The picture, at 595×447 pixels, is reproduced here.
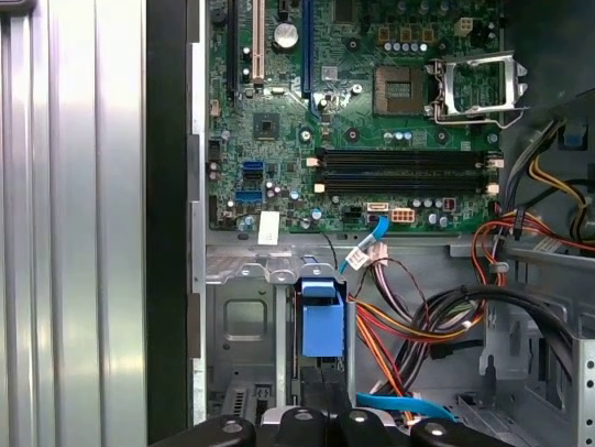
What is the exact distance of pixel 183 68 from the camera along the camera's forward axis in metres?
0.202

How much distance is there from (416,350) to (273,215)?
14.5 cm

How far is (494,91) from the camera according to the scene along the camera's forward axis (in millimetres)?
368

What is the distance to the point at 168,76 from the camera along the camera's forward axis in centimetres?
20.2

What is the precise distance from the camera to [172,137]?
20.3cm

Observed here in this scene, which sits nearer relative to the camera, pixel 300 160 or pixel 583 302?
pixel 583 302

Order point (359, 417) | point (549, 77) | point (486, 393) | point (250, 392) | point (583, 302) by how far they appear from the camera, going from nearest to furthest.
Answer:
point (359, 417) → point (583, 302) → point (549, 77) → point (250, 392) → point (486, 393)

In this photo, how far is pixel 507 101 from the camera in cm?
34.7

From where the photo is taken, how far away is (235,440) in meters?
0.102

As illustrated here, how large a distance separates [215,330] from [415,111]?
253 millimetres

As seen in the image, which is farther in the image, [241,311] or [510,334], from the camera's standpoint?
[241,311]

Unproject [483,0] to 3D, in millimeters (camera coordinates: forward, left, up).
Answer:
(366, -157, 188)

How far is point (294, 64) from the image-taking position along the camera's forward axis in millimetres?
361

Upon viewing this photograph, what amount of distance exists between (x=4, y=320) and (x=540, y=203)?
479 millimetres

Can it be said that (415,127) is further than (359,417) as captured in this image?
Yes

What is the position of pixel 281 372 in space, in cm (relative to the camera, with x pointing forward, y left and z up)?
(22.7, 0.9, -7.8)

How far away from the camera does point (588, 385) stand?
227 mm

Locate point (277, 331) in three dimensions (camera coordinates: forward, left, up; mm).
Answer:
(227, 10, -57)

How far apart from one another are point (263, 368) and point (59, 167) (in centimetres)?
24.8

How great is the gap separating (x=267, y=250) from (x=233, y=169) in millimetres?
73

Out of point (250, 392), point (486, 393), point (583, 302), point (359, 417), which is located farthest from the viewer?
point (486, 393)

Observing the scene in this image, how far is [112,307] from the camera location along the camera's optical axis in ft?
1.224

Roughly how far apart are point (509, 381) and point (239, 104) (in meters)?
0.317
